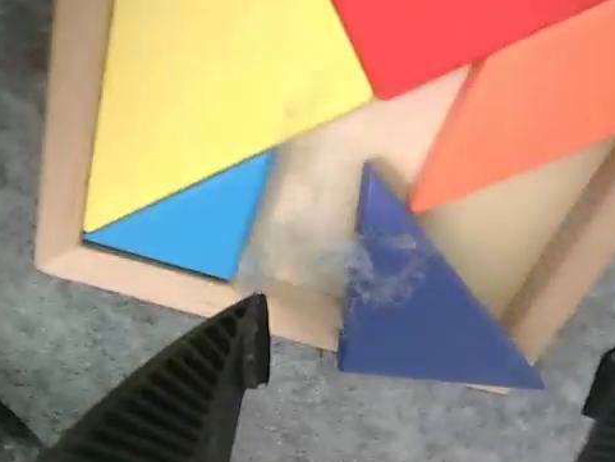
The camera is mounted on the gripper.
<question>Out of the spot at pixel (131, 338) and the spot at pixel (217, 27), which one is the farther away?</question>
<answer>spot at pixel (131, 338)</answer>
<question>depth of the wooden tray at (69, 95)
[centimetres]</question>
<answer>11.9</answer>
<question>Please compare the spot at pixel (335, 347) and the dark blue triangle at (411, 302) and say which is nearer to the camera.</question>
<answer>dark blue triangle at (411, 302)</answer>
<question>How far is the spot at pixel (155, 237) from me, looking through this camera? [centimetres]</question>
<answer>13.8</answer>
<question>What's the as-the-crow-flies distance from the spot at pixel (335, 347) to the spot at pixel (398, 149)? [centimetres]</question>
<answer>5.6</answer>
<question>Please compute the straight-line distance between the wooden tray at (69, 95) and the dark blue triangle at (411, 302). [centimetres]</question>
<answer>8.5</answer>
<question>How much distance separates the camera from the spot at pixel (398, 149)? [centimetres]</question>
<answer>12.8</answer>
